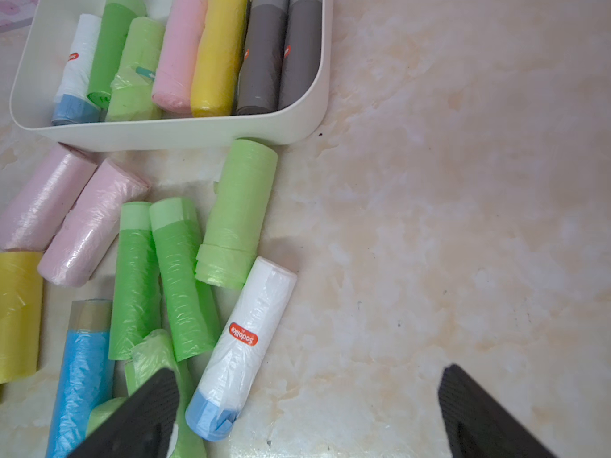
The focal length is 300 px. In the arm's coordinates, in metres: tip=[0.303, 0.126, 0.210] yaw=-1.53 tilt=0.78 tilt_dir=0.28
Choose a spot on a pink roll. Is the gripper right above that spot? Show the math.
Pink roll: pixel (85, 236)
Spot straight below the gripper: (353, 337)
Offset right in the picture ~ -0.274 m
Offset up in the picture ~ 0.091 m
Picture right, in the arm's axes = (cos(yaw), sin(yaw)) = (cos(-1.53), sin(-1.53)) = (0.041, -0.999)
Picture up, in the arm's axes = (-sin(yaw), cos(yaw)) = (0.999, 0.041)
Move = offset right * picture right + offset up * picture up = -0.274 * (0.041, -0.999) + 0.091 * (0.999, 0.041) = (0.080, 0.277) m
Target = tip + move = (0.303, 0.126) + (0.080, 0.277) = (0.383, 0.403) m
Length of the move = sqrt(0.080**2 + 0.277**2) = 0.288 m
Lined up (within 0.02 m)? 0.288 >= 0.02, so no
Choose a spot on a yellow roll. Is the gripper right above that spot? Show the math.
Yellow roll: pixel (222, 43)
Spot straight below the gripper: (353, 337)
Offset right in the picture ~ -0.125 m
Offset up in the picture ~ 0.281 m
Picture right, in the arm's axes = (cos(yaw), sin(yaw)) = (cos(-1.53), sin(-1.53)) = (0.041, -0.999)
Picture up, in the arm's axes = (-sin(yaw), cos(yaw)) = (0.999, 0.041)
Move = offset right * picture right + offset up * picture up = -0.125 * (0.041, -0.999) + 0.281 * (0.999, 0.041) = (0.276, 0.136) m
Target = tip + move = (0.303, 0.126) + (0.276, 0.136) = (0.579, 0.262) m
Length of the move = sqrt(0.276**2 + 0.136**2) = 0.308 m
Lined up (within 0.02 m)? 0.308 >= 0.02, so no
